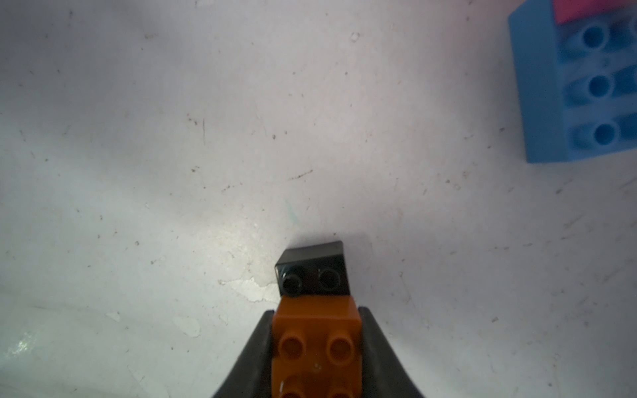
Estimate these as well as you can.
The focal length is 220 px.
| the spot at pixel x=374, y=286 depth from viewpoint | 10.9 cm |
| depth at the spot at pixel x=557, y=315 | 10.3 cm |
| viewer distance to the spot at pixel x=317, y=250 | 10.2 cm |
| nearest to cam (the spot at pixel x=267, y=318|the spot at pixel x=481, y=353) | the spot at pixel x=267, y=318 |
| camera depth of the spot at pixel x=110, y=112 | 10.7 cm |
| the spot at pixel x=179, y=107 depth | 10.4 cm |
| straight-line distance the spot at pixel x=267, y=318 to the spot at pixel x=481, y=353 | 10.5 cm |
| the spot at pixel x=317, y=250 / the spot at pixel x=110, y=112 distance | 11.6 cm |
